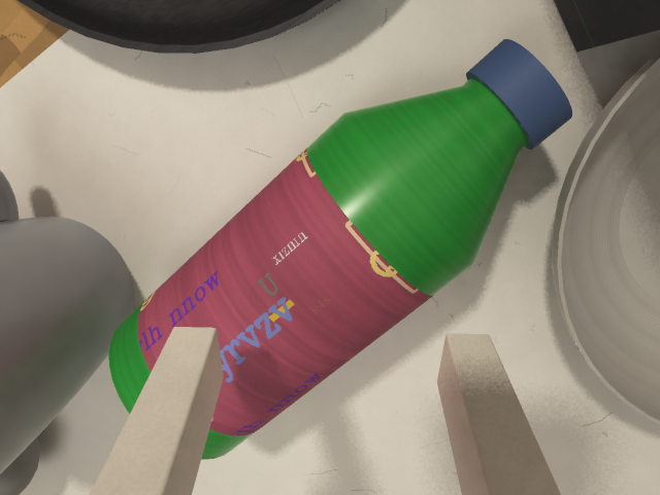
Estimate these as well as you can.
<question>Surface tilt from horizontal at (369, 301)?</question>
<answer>about 25°</answer>
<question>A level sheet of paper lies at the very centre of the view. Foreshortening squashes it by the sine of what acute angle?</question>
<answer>about 73°</answer>
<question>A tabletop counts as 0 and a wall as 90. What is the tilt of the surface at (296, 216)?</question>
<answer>about 37°</answer>
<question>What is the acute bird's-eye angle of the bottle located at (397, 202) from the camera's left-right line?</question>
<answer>about 43°</answer>
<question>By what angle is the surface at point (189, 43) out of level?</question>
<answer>about 62°</answer>
